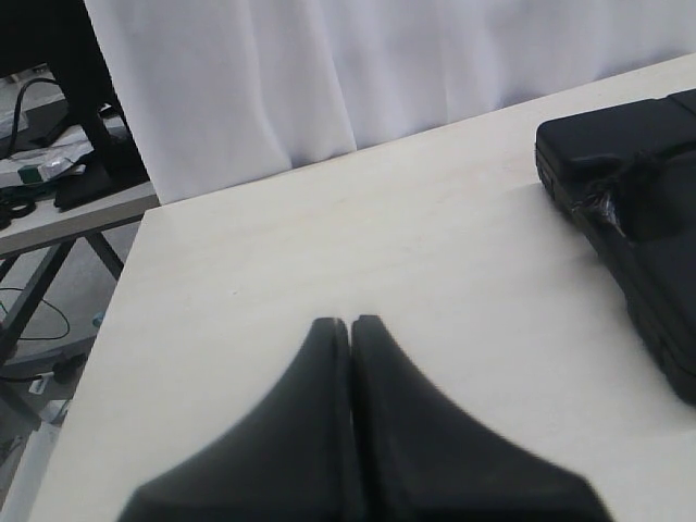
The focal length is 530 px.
The spot at column 686, row 28 — depth? Roughly is fine.
68 cm
Guess how far the spot at column 113, row 136 is from the lens. Roughly is fine.
78 cm
Is it the case that the spot at column 530, row 39 lies farther from the camera than the spot at column 681, row 301? (Y/N)
Y
Tell me the distance between the camera and the spot at column 136, row 153. Roughly is fine.
78 cm
Estimate depth: the spot at column 100, row 16. Roughly is fine.
55 cm
Tell me the distance between the camera and the spot at column 422, row 314. Roughly is fine.
41 cm
